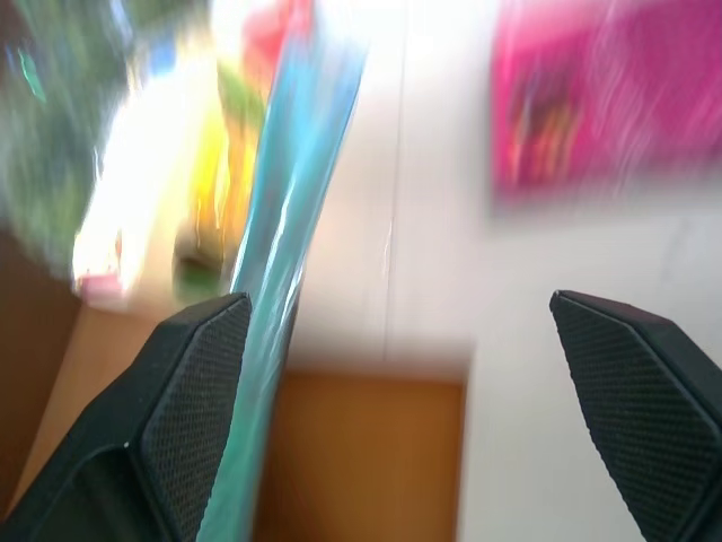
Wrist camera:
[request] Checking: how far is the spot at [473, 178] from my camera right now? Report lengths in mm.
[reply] Roughly 369 millimeters
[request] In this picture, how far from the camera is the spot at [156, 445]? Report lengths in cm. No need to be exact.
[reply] Roughly 6 centimeters
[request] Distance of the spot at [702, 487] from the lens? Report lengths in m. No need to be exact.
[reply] Roughly 0.06 meters
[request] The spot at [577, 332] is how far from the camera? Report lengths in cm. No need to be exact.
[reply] Roughly 9 centimeters
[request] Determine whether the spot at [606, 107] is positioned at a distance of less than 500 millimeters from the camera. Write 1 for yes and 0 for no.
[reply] 1
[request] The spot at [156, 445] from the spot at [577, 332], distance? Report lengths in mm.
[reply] Roughly 82 millimeters
